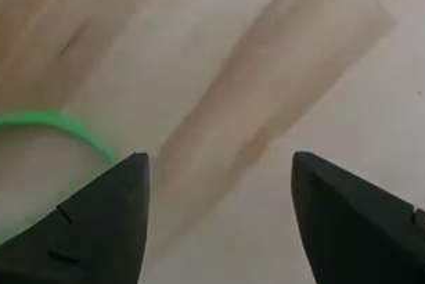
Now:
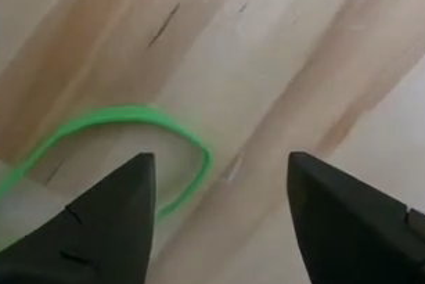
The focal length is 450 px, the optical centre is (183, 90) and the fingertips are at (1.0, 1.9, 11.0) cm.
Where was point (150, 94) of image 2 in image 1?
[61, 102]
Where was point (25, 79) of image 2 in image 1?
out of view
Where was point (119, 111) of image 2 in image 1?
[32, 115]
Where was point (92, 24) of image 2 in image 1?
[8, 33]
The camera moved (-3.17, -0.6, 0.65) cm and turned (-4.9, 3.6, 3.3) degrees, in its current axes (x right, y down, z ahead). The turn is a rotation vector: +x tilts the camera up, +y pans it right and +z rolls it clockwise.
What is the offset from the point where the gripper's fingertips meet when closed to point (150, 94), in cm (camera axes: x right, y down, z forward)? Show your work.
Match in image 1: (61, 102)
Lens distortion: small
With the camera's turn undone = (61, 102) rotated by (4.9, -3.6, -3.3) degrees = (30, 71)
Disparity in x = 30 − 150 = -120 px
Pixels from centre = 30 − 183 = -153 px
Depth = (focal length × move right − pixels from centre × move ahead) / disparity = (450 × (-3.17) − (-153) × 0.65) / (-120) = (-1426.5 − (-99.45)) / (-120) = -1327.05 / (-120) = 11.1 cm
Right of the camera = (x − centre x) × depth / focal length = (150 − 183) × 11.1 / 450 = -0.8 cm
Down from the camera = (y − centre y) × depth / focal length = (94 − 90) × 11.1 / 450 = 0.1 cm
From the fingertips = (right, down, depth) − fingertips = (-0.8, 0.1, 11.1) − (1.0, 1.9, 11.0) = (-1.8, -1.8, 0.1) cm
Between the fingers? maybe
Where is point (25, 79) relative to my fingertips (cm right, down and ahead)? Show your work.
Match in image 1: out of view, so can't triangulate
Depth ≈ 10.2 cm
Right of the camera = (x − centre x) × depth / focal length = (25 − 183) × 10.2 / 450 = -3.6 cm
Down from the camera = (y − centre y) × depth / focal length = (79 − 90) × 10.2 / 450 = -0.2 cm
From the fingertips = (right, down, depth) − fingertips = (-3.6, -0.2, 10.2) − (1.0, 1.9, 11.0) = (-4.6, -2.1, -0.8) cm
Between the fingers? no
